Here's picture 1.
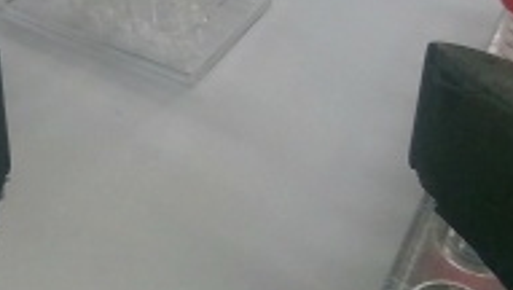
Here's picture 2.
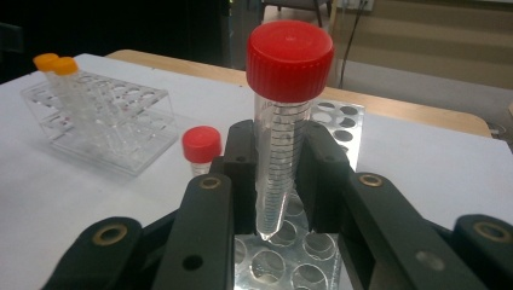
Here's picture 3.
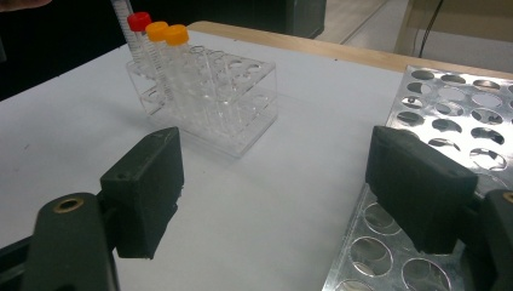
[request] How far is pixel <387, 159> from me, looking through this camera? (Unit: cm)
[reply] 9
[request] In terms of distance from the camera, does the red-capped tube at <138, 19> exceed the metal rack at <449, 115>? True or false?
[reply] True
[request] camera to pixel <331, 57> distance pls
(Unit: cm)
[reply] 47
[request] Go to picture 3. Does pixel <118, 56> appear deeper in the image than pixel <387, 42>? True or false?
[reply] False
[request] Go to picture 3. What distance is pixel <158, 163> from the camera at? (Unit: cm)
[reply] 8
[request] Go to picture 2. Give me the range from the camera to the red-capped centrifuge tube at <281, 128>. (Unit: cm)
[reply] 8
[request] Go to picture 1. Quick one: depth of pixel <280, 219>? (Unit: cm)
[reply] 24
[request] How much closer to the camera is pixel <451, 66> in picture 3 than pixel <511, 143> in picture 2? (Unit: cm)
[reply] 102
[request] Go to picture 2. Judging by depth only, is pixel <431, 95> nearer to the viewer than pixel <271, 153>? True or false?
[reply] False
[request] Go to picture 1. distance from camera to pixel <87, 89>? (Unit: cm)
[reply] 29
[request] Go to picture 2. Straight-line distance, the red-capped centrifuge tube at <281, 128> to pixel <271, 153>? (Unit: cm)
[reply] 1
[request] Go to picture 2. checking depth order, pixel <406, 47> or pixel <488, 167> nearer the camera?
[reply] pixel <488, 167>
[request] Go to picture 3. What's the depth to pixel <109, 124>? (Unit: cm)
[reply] 34
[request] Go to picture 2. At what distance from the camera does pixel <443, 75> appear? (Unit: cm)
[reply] 132
